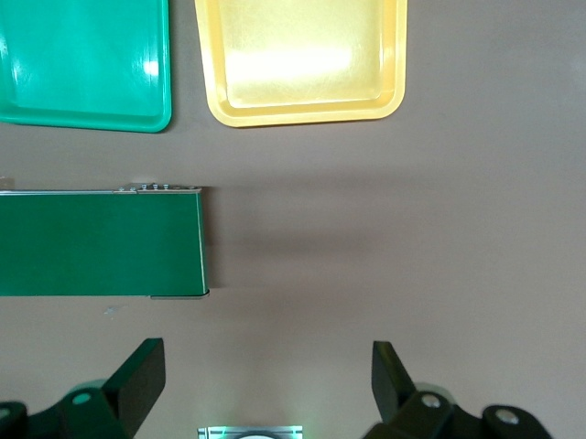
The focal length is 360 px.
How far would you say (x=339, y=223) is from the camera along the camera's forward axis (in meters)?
0.55

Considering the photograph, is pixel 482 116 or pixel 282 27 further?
pixel 482 116

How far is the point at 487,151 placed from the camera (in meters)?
0.52

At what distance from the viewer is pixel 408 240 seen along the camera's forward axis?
1.845 ft

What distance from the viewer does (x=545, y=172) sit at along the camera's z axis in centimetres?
53.3

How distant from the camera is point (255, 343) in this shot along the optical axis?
0.61 m

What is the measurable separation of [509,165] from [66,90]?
0.65 m

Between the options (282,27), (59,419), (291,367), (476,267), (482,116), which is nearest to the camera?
(59,419)

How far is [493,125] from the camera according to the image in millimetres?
513

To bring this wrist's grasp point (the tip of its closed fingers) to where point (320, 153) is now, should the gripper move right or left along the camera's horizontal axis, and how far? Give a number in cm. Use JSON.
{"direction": "right", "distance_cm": 4.7}

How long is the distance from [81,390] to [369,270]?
0.50 metres

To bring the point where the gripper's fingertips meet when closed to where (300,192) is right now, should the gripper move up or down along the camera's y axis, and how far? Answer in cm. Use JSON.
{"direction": "up", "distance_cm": 10.3}

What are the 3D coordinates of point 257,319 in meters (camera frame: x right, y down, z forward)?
(-0.064, 0.167, 0.600)

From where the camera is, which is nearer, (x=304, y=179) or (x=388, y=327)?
(x=304, y=179)

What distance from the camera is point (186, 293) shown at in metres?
0.51

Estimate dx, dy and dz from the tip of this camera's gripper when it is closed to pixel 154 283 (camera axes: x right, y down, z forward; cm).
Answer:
(-18.9, 2.9, 33.6)

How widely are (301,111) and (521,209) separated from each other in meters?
0.38

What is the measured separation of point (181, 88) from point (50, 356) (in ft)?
1.70

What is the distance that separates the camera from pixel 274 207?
21.40 inches

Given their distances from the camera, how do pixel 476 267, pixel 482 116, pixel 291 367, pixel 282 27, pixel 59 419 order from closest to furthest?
pixel 59 419, pixel 282 27, pixel 482 116, pixel 476 267, pixel 291 367

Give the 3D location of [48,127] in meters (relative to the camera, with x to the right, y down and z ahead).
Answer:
(-0.355, -0.135, 0.505)

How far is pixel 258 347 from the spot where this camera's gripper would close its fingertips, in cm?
48.2

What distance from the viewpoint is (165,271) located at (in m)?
0.50

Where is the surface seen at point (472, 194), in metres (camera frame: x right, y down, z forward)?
(0.273, -0.041, 0.542)

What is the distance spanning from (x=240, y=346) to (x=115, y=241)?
27.6 cm

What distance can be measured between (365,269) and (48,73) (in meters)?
0.54

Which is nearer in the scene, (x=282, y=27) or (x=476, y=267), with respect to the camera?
(x=282, y=27)
